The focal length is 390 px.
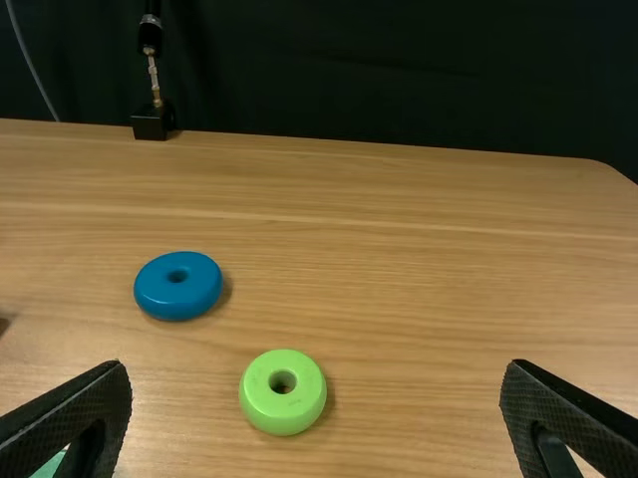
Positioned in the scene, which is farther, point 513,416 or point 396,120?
point 396,120

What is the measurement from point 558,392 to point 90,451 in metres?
0.096

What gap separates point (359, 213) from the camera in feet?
1.434

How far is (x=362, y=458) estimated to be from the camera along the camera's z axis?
8.71 inches

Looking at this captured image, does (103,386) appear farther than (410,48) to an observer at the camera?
No

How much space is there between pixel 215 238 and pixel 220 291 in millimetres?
88

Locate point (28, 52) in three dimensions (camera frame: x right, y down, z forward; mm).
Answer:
(-488, -325, 657)

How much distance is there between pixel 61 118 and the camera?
0.720m

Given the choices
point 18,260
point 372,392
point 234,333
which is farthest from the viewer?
point 18,260

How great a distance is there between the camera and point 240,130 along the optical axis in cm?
71.8

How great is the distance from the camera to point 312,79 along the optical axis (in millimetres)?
660

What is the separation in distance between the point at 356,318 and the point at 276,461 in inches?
4.91

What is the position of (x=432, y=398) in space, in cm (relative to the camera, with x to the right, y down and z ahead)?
(7.9, 10.5, 25.5)

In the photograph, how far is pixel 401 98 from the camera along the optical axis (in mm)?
665

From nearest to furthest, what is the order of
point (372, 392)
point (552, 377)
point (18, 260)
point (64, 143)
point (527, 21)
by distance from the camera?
point (552, 377) → point (372, 392) → point (18, 260) → point (64, 143) → point (527, 21)

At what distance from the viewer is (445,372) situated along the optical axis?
27.2 cm

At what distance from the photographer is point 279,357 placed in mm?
250

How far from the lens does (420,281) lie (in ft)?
1.148

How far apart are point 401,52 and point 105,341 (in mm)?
594

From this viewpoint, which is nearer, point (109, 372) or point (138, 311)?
point (109, 372)

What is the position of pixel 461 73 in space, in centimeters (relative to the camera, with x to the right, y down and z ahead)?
(24.6, -27.8, 63.6)

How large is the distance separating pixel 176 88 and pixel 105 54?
0.416ft

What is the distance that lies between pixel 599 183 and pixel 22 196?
2.432 feet
